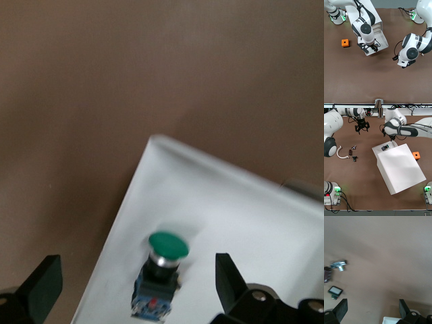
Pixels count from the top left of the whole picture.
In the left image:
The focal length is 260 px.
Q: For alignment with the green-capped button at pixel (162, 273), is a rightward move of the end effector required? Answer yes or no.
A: yes
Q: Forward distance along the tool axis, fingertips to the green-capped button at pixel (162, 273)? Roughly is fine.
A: 7 centimeters
